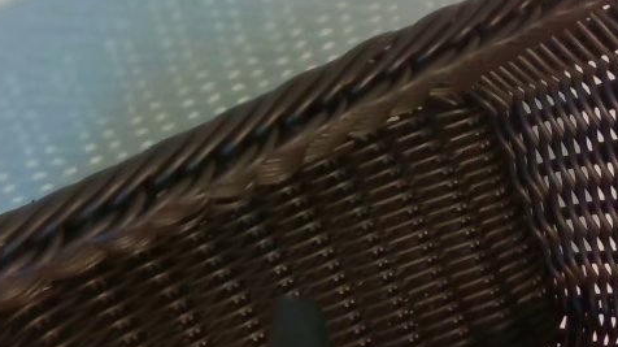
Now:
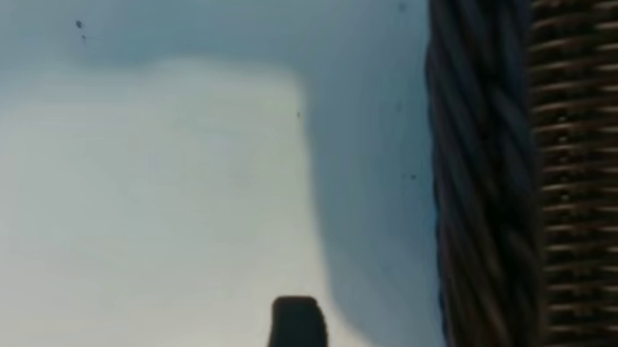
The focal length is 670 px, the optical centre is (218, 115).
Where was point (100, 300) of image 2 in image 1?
out of view
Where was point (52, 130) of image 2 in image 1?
out of view
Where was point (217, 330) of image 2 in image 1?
out of view
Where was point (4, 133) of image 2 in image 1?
out of view
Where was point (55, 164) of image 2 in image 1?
out of view
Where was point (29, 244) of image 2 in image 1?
out of view
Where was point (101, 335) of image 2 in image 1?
out of view
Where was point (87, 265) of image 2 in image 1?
out of view
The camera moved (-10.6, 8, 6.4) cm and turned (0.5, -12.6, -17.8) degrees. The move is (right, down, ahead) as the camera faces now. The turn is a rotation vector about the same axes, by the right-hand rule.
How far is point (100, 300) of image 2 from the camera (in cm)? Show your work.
In image 1: out of view, so can't triangulate
Estimated depth ≈ 25.0 cm
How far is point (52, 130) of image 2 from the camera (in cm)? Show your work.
In image 1: out of view, so can't triangulate
Estimated depth ≈ 24.9 cm
